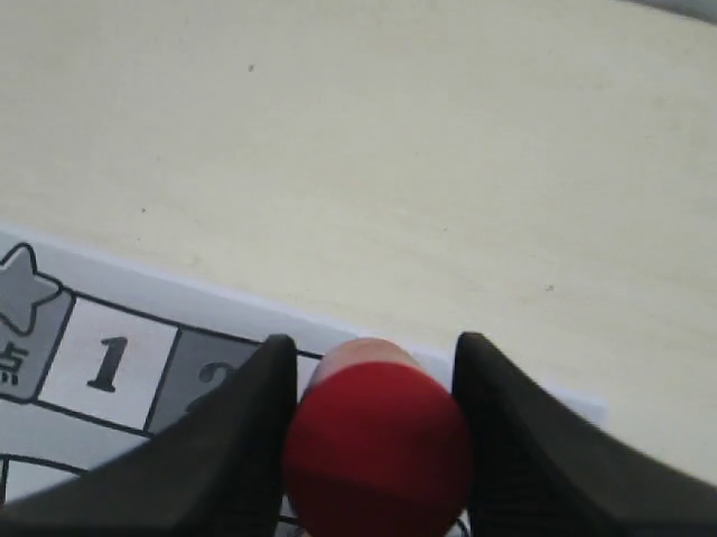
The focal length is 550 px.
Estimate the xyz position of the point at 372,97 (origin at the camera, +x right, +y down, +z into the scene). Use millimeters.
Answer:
(8, -74, 274)

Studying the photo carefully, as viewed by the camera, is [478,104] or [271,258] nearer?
[271,258]

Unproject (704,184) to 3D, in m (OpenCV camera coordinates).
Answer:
(0.176, -0.032, 0.283)

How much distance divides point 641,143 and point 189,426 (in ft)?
0.91

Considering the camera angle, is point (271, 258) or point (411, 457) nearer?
point (411, 457)

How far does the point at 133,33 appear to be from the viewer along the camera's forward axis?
26.8 cm

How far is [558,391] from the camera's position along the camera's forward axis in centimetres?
25.5

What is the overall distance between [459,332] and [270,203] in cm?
10.7

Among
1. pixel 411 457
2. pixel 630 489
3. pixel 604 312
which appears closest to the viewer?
pixel 630 489

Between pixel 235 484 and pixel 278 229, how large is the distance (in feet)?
0.63

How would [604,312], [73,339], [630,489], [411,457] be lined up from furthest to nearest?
[604,312] → [73,339] → [411,457] → [630,489]

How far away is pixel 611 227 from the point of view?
0.27m

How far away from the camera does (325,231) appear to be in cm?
25.9

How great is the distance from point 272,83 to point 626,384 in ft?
0.72

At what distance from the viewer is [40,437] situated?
23.1cm

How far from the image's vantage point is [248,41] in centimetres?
27.3

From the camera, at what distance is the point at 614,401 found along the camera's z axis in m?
0.26

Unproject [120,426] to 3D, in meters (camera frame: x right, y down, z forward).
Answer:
(-0.100, 0.076, 0.234)

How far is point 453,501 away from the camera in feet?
0.30

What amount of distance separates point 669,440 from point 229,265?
217 mm

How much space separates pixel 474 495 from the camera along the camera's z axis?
0.10 m

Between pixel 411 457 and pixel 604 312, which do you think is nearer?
pixel 411 457

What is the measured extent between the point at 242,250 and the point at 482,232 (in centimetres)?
11.4
